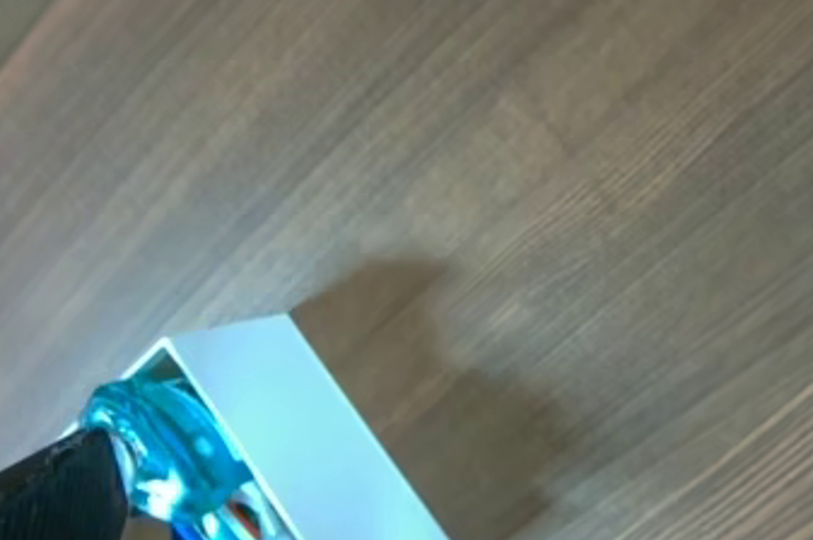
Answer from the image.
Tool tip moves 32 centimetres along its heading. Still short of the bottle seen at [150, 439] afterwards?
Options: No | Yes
No
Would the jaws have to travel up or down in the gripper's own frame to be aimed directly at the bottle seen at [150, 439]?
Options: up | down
down
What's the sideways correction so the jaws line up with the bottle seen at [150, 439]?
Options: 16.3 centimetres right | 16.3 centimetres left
16.3 centimetres left
